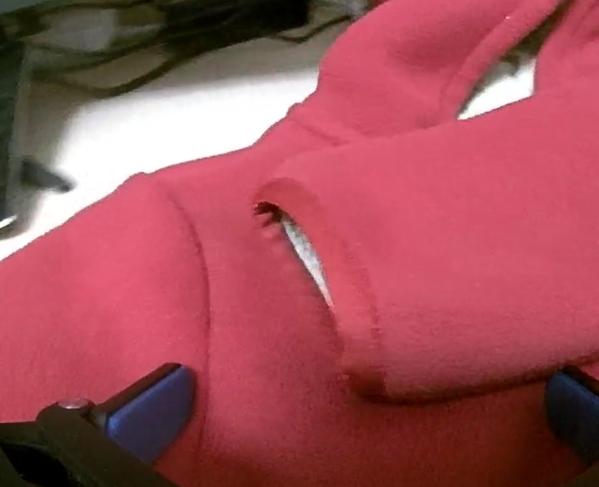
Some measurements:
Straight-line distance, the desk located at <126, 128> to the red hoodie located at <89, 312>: 6.9 inches.
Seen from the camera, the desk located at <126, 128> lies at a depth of 12.0 inches.
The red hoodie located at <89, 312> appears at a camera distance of 6.1 inches.
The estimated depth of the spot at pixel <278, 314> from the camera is 6.2 inches.
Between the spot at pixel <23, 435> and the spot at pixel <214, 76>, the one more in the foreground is the spot at pixel <23, 435>.
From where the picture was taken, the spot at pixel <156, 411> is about 4.7 inches away.
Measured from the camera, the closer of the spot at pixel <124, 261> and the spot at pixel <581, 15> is the spot at pixel <124, 261>.
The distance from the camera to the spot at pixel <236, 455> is 5.1 inches.
